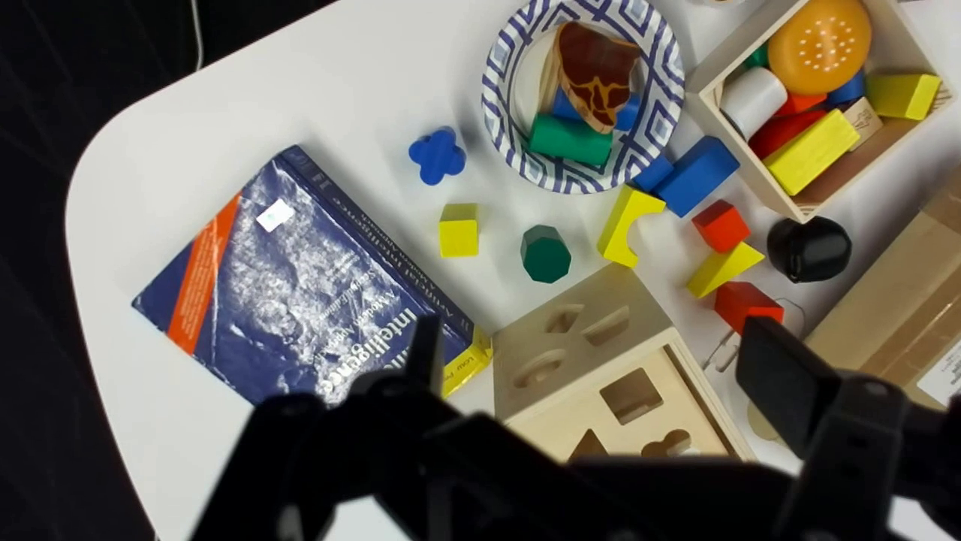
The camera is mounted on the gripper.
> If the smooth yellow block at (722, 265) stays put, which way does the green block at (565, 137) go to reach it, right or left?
right
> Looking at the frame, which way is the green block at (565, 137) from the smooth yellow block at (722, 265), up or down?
up
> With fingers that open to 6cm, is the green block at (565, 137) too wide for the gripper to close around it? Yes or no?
no
